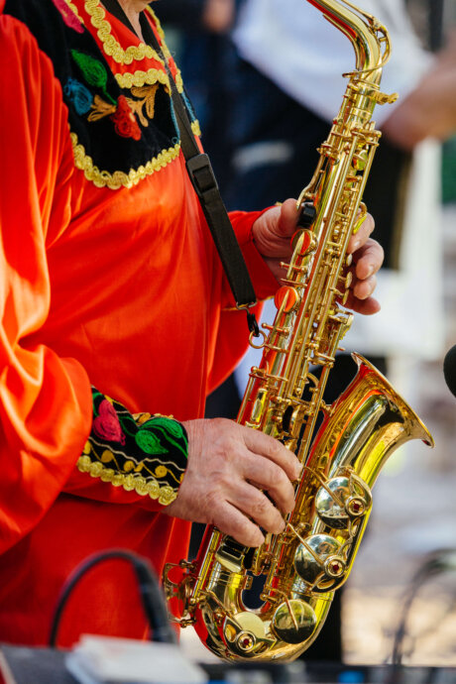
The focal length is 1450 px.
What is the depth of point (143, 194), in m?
1.505
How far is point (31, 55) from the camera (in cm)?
137.8
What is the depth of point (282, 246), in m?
1.767
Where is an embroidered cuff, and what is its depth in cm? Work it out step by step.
Location: (135, 450)
Endpoints: (92, 424), (182, 478)
Size in the image = sqrt((182 - 92)^2 + (478 - 424)^2) = 105 px
True size ≈ 10.5 cm
Depth = focal length * true size / size in the image = 1450 * 10.5 / 105 = 145.0 cm
